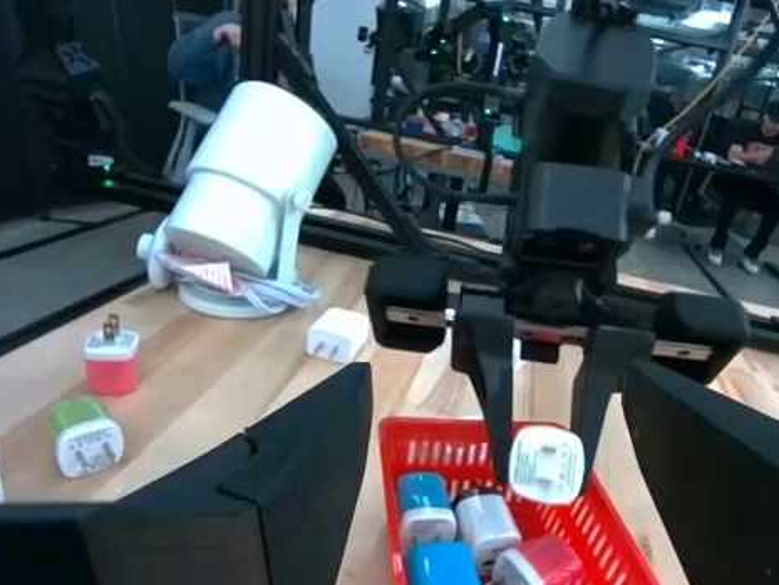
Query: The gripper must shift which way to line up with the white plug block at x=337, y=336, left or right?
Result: For the white plug block at x=337, y=336, it's left.
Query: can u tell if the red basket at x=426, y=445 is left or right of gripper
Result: I'd say left.
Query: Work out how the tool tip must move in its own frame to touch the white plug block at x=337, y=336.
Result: Move 4.4 inches left, 5.1 inches down and 12.2 inches forward.
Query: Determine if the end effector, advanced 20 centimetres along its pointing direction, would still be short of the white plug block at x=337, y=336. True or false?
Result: true
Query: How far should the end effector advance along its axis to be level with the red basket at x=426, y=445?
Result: About 6.6 inches.
